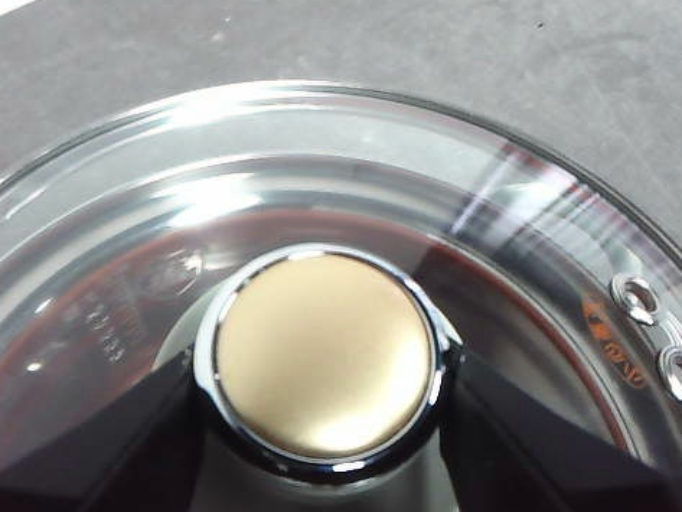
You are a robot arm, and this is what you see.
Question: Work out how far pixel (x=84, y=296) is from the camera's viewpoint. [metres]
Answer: 0.180

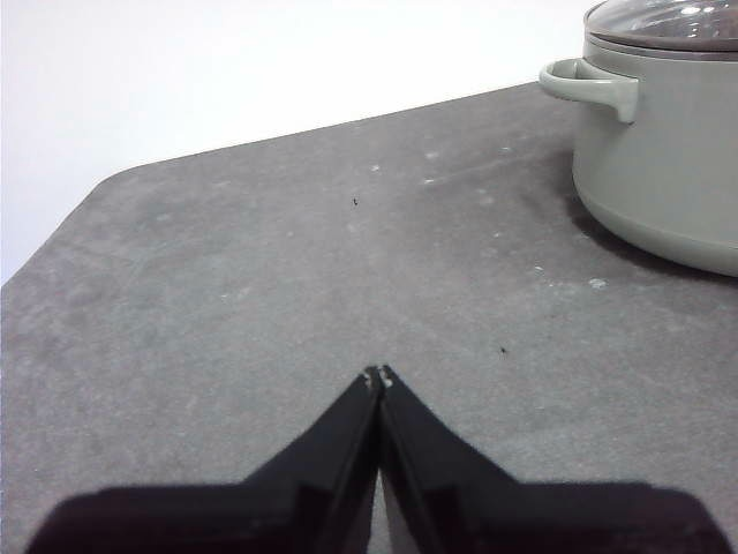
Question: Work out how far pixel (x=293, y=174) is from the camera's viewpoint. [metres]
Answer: 0.617

